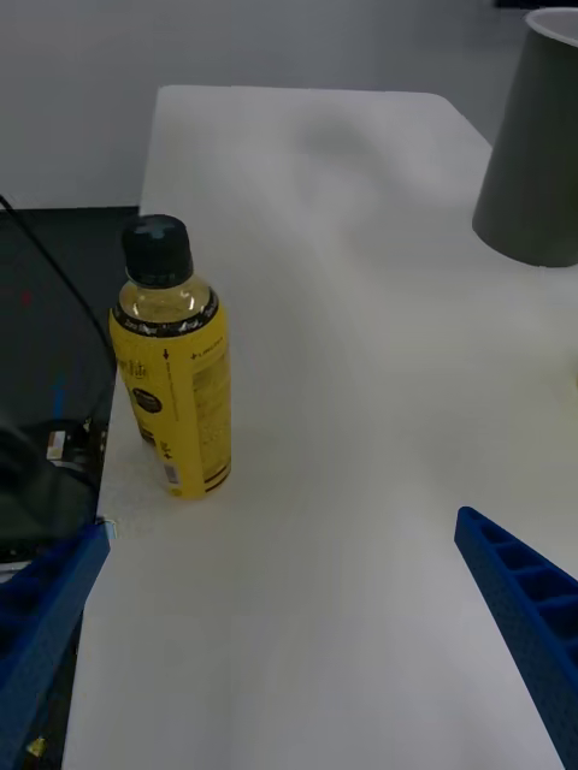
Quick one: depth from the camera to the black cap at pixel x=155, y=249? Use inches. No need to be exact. 8
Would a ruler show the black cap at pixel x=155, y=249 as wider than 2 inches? No.
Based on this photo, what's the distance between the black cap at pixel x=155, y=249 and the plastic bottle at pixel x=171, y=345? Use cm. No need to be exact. 5
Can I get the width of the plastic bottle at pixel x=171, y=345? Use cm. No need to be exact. 6
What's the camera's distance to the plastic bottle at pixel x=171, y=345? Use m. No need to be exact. 0.24
